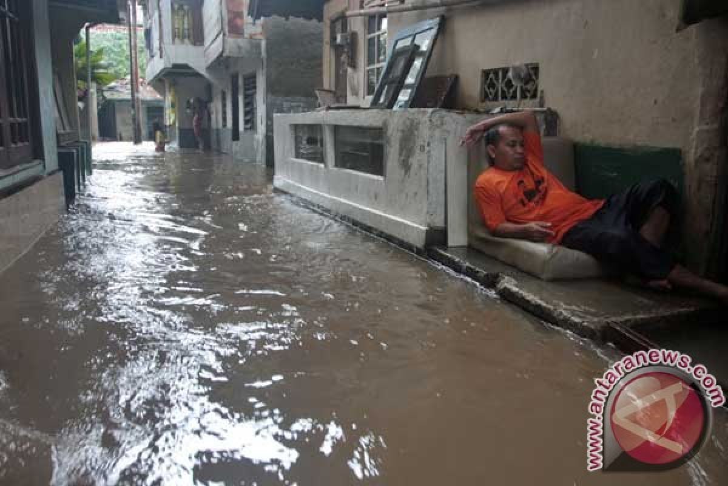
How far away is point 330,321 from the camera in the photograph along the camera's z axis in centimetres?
349

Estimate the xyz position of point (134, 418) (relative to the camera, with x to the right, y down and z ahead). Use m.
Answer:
(-0.90, 0.69, 2.31)

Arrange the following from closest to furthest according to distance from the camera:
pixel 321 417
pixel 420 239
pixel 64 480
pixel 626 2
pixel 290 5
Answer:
pixel 64 480 < pixel 321 417 < pixel 626 2 < pixel 420 239 < pixel 290 5

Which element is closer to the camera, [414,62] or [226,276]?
[226,276]

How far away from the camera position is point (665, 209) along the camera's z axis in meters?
3.73

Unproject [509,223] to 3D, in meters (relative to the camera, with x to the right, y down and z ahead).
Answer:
(1.08, -0.14, 4.36)

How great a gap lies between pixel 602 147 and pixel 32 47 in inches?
220

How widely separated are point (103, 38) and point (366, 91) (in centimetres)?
3527

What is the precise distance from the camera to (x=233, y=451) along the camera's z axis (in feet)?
6.91

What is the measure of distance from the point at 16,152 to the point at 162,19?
1685 cm

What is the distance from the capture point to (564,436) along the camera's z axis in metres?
2.24

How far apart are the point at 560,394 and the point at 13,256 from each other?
4.42m

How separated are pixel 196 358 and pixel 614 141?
338 centimetres

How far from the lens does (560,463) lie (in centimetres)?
207

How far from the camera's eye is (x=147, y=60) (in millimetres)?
28000

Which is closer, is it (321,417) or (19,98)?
(321,417)

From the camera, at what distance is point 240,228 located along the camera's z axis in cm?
649

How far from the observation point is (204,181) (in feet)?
37.2

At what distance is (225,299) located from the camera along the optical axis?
3861mm

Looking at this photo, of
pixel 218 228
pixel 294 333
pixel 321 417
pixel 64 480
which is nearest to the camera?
pixel 64 480

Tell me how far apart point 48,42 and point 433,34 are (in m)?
4.35

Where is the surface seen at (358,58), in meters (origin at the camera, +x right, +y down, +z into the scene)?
(-0.08, -2.91, 9.30)

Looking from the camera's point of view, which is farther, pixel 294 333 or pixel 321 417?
pixel 294 333
